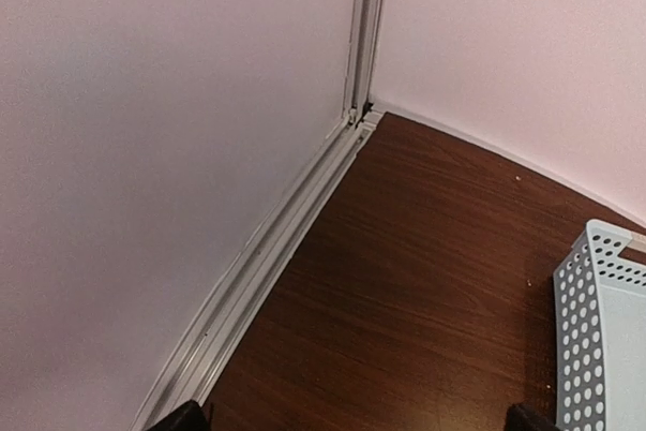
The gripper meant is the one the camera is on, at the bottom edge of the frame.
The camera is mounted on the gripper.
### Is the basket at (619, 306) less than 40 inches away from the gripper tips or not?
Yes

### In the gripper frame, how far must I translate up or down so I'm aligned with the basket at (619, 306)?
4.7 inches down

